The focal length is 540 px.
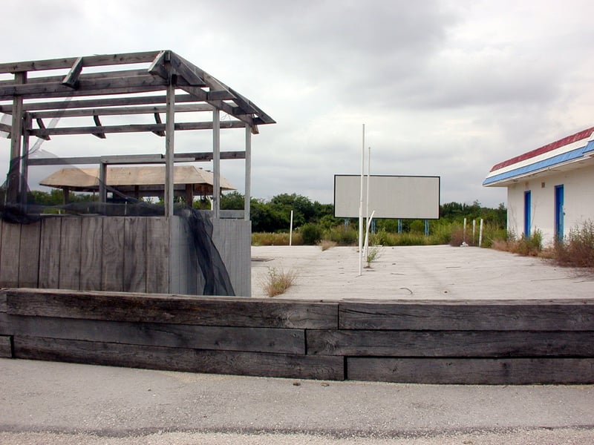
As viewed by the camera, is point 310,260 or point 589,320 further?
point 310,260

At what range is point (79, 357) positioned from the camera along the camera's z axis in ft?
15.4

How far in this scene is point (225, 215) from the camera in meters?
8.39

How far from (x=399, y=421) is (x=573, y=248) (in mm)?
11731

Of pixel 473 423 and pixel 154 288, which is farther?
pixel 154 288

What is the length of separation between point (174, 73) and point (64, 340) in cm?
285

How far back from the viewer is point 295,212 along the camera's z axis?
178 feet

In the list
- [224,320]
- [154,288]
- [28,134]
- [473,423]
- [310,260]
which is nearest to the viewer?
[473,423]

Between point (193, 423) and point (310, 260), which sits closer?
point (193, 423)

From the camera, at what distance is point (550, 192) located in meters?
20.0

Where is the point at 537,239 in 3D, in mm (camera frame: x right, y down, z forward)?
(8380, 583, 18797)

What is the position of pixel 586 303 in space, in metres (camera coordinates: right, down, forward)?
(2.20, 0.62, 4.09)

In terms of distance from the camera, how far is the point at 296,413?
12.0ft

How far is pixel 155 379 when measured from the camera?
4336mm

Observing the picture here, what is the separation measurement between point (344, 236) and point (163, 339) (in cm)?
2953

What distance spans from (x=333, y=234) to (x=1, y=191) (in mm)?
29064

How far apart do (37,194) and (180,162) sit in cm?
326

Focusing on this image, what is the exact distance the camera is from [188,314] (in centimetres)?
441

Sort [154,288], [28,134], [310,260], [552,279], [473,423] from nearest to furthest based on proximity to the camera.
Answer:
[473,423]
[154,288]
[28,134]
[552,279]
[310,260]

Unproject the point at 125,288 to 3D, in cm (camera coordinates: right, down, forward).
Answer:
(-172, 66, 538)

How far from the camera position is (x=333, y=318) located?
418 centimetres

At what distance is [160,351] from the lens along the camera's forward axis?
14.7ft

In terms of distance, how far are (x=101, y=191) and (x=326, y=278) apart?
7330mm
